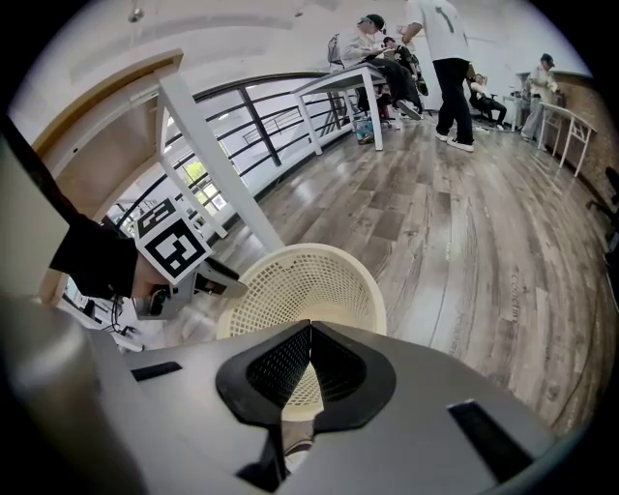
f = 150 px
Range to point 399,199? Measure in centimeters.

63.2cm.

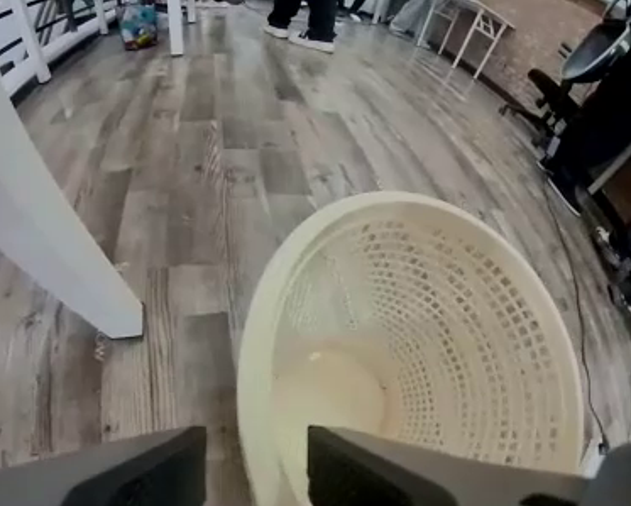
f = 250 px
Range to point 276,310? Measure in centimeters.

11.9cm.

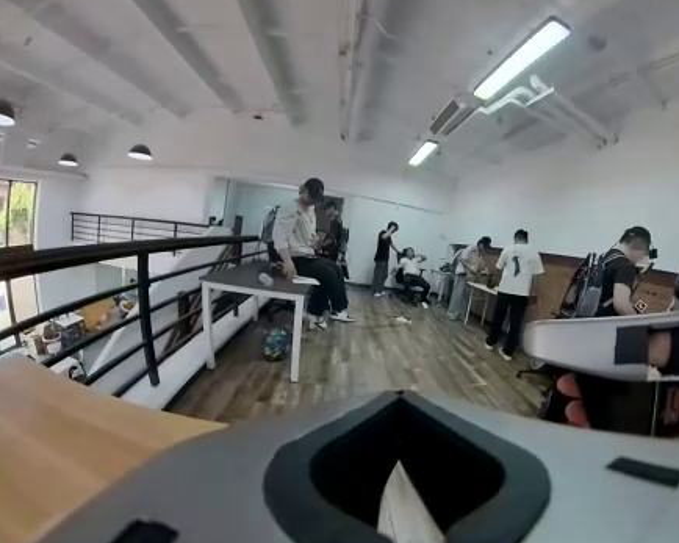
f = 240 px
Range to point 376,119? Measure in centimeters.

414.7cm.

